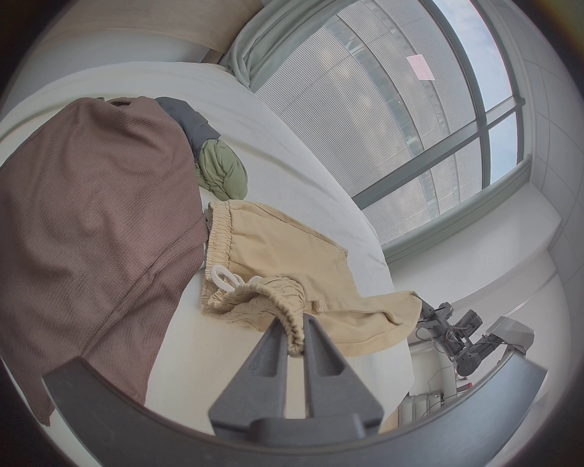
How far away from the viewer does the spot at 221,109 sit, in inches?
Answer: About 15.1 in from the camera.
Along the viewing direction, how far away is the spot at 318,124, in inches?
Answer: 41.0 in or so.
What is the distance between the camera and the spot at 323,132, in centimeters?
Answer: It's 108.2 cm away.
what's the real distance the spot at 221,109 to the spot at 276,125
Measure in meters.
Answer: Around 0.382 m.
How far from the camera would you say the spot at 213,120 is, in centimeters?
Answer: The camera is 32.5 cm from the spot at 213,120.
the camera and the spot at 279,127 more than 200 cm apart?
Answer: no
